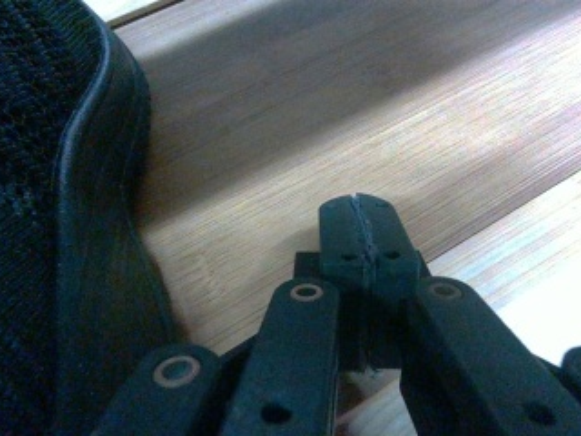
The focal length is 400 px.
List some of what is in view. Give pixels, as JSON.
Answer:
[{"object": "black mesh shoe", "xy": [4, 227]}]

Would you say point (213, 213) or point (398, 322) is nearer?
point (398, 322)

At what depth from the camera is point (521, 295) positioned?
0.101 m

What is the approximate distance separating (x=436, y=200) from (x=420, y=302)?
0.196ft

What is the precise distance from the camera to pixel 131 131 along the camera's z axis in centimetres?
15.0

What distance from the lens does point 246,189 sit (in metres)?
0.135

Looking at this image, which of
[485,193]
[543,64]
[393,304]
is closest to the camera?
[393,304]

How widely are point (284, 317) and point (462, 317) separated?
0.096ft

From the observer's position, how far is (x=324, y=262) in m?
0.077

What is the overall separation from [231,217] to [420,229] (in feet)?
0.196

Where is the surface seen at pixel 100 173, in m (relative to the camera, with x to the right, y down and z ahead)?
(-0.050, -0.012, 0.107)

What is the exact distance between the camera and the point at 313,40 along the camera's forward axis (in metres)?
0.173

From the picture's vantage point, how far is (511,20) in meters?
0.158

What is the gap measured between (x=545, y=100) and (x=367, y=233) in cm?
9.9

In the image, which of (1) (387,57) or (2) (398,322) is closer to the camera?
(2) (398,322)

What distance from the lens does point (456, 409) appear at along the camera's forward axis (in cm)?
5.3

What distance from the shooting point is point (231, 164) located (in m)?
0.143

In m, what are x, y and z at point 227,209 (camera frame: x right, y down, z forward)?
(-0.020, -0.003, 0.132)
